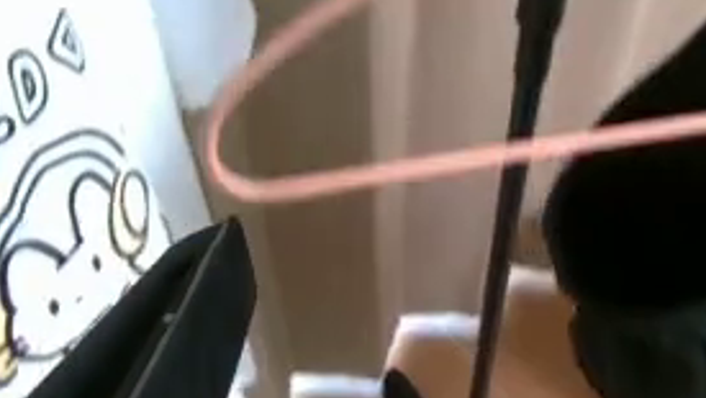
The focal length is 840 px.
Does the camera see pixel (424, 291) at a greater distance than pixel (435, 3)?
Yes
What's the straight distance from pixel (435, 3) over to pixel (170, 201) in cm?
40.8 centimeters
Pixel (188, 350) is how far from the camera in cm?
14.0 centimeters
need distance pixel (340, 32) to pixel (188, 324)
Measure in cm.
66.7 centimeters
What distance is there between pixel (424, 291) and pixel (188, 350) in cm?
117.9 centimeters
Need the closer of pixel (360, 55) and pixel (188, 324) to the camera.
Pixel (188, 324)
